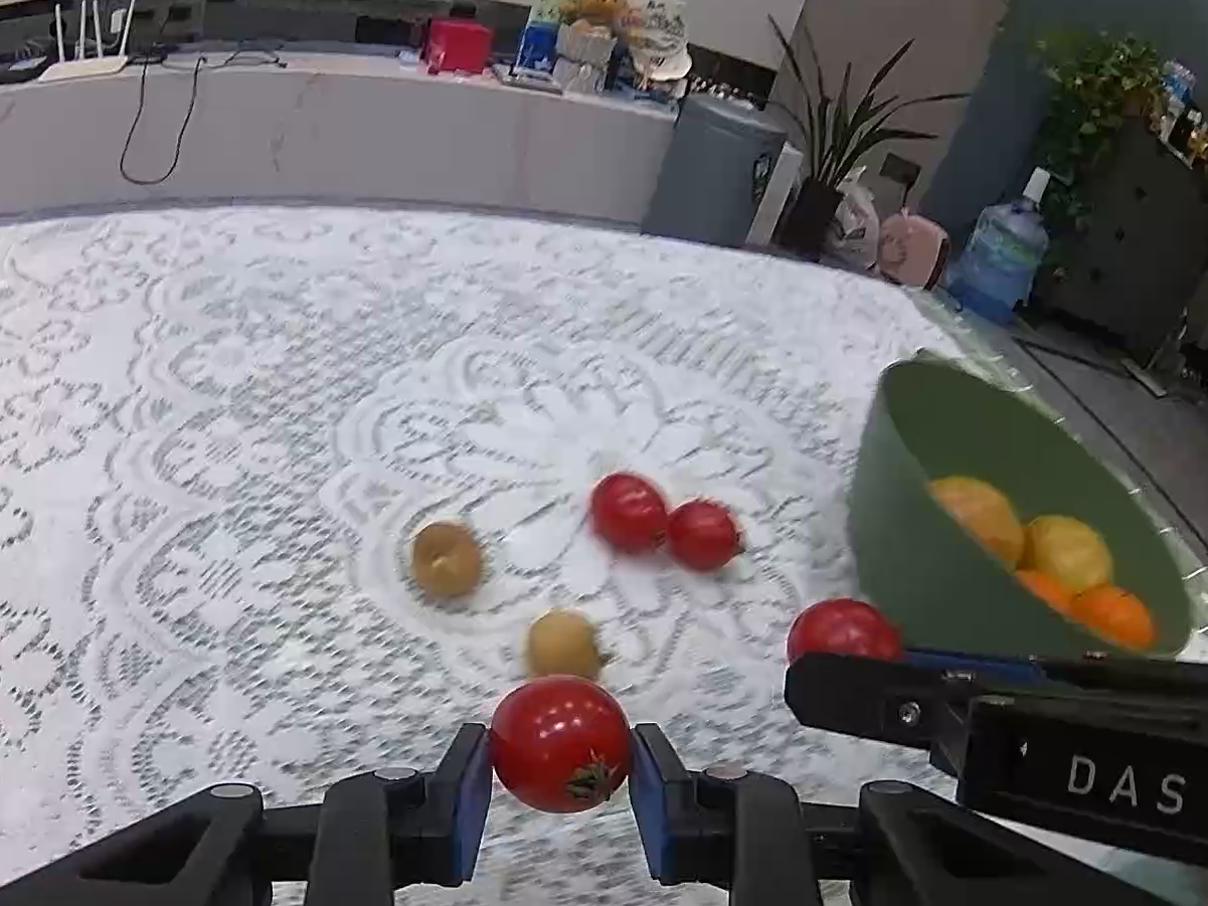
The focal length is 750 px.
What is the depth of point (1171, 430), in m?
2.256
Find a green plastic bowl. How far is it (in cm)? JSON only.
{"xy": [935, 421], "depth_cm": 37.1}
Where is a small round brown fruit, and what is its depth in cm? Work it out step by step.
Location: (444, 549)
Edges: (447, 522), (447, 599)
Size in the image = 599 - 522 = 77 px
Real size: about 2.8 cm
Depth = focal length * real size / size in the image = 750 * 2.8 / 77 = 27.3 cm
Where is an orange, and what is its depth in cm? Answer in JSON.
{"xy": [1114, 612], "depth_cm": 27.1}
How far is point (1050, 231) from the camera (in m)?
2.109
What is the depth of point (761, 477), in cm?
38.2
